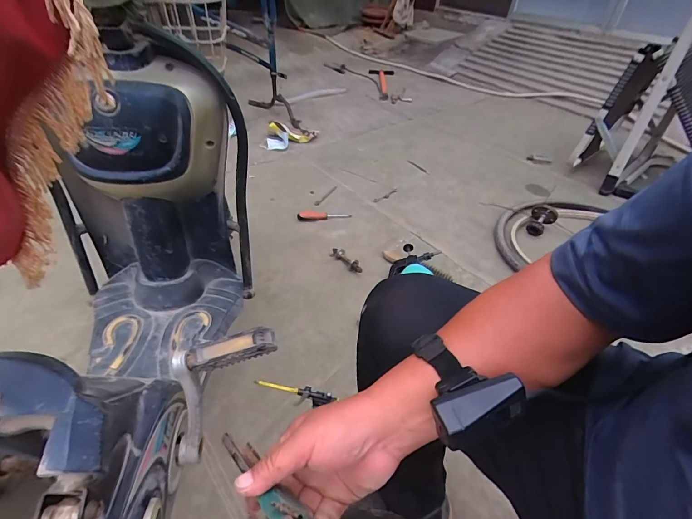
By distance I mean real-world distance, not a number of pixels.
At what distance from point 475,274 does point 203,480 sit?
0.900 metres

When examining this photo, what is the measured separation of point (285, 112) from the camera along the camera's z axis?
2211mm

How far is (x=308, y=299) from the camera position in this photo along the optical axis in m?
1.023

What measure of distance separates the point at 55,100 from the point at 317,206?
3.900 feet

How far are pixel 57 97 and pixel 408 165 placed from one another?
148.8 centimetres

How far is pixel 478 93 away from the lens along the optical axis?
2181 millimetres

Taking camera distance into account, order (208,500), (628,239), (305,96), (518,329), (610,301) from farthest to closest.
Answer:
(305,96) → (208,500) → (518,329) → (610,301) → (628,239)

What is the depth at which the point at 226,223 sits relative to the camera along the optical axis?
2.371 feet

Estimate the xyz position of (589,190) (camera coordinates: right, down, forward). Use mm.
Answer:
(964, -272, 1411)

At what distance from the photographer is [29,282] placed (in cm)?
29.0

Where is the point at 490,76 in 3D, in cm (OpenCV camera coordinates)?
(89.0, -112.5, 219.2)

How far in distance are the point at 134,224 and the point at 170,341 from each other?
20.9cm

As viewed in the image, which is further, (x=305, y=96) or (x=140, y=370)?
(x=305, y=96)

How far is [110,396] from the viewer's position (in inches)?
13.52

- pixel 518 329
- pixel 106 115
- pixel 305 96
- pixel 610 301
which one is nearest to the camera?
pixel 610 301

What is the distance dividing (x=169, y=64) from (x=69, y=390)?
50.6 cm

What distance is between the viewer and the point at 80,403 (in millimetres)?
279

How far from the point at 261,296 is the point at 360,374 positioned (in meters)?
0.678

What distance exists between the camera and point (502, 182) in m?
1.461

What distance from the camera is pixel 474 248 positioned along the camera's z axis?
1.228 meters

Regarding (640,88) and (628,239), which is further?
(640,88)

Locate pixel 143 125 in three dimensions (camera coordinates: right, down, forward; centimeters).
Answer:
(-28.8, -19.1, 50.8)

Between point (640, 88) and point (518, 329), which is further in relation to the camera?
point (640, 88)
